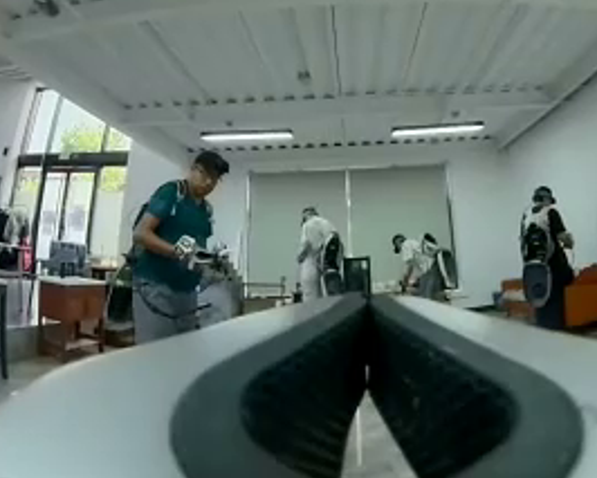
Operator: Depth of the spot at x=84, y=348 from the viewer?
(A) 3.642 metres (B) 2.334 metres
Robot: A
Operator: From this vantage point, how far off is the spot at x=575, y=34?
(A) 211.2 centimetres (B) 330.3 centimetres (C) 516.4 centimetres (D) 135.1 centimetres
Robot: A
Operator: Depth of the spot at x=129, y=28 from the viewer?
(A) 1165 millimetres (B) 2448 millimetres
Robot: B
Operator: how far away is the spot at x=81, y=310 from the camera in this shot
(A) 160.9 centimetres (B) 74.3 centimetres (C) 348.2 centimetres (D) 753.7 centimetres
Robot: C
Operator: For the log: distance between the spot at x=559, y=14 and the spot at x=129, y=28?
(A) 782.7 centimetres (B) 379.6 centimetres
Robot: B
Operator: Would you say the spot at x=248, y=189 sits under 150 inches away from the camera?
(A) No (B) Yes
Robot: A
